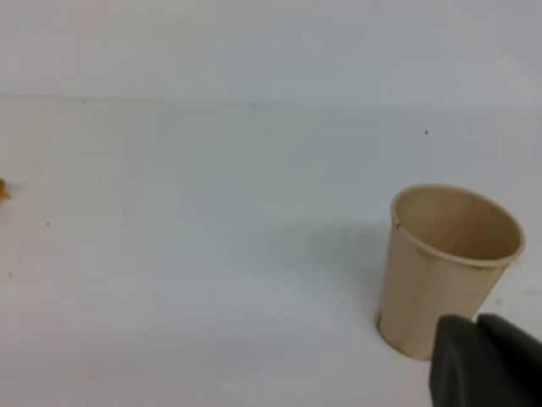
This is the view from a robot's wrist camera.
**what depth is the spot at (365, 303) at
Answer in inches. Roughly is fine.**
approximately 14 in

**What is the depth value of the spot at (260, 379), in inches? Roughly is fine.**
approximately 12 in

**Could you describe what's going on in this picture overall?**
A tan, round, open-topped container stands on the right side of a pale, mostly bare surface marked with a few tiny dark specks. A dark object, probably part of a gripper, pokes in at the lower right corner, and a small yellowish-brown thing is just visible at the left edge.

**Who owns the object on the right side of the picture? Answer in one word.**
Unknown

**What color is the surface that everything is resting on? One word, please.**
White

**distance camera the tan paper cup seen at (445, 268)
Answer in inches. Roughly is fine.**
approximately 11 in

**Between the spot at (410, 171) and the spot at (475, 242), what's closest to the camera?**
the spot at (475, 242)

